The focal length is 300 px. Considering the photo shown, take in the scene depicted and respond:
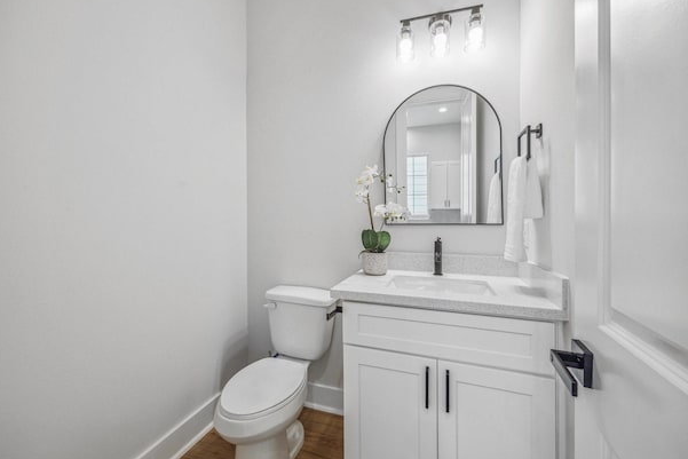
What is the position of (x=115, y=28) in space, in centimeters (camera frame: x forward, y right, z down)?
(116, -91, -80)

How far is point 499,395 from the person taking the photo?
1061 mm

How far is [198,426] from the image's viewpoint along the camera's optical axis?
1581mm

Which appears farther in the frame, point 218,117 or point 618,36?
point 218,117

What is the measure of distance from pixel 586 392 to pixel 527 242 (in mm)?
919

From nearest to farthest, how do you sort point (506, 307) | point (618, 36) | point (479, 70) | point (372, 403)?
point (618, 36), point (506, 307), point (372, 403), point (479, 70)

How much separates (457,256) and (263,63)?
1.70 meters

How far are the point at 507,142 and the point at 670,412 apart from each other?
1.42 meters

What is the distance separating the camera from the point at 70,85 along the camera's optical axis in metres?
1.03

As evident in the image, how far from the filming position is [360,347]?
1242 millimetres

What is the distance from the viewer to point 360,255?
173 cm

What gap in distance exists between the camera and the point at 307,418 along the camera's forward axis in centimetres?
177

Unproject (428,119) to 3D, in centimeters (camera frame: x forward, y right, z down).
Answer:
(162, 46, -60)

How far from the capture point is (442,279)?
1480 mm

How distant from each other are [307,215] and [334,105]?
681mm

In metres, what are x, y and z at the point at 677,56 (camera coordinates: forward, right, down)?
(0.32, 0.36, -0.19)

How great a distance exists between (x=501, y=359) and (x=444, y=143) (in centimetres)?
108

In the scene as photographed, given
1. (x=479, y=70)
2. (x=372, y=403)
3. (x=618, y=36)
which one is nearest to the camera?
(x=618, y=36)

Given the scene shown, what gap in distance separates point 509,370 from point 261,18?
2.35 metres

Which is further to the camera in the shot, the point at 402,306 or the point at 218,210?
the point at 218,210

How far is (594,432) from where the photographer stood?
0.52 m

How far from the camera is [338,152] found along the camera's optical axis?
178 centimetres

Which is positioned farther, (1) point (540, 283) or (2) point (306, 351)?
(2) point (306, 351)
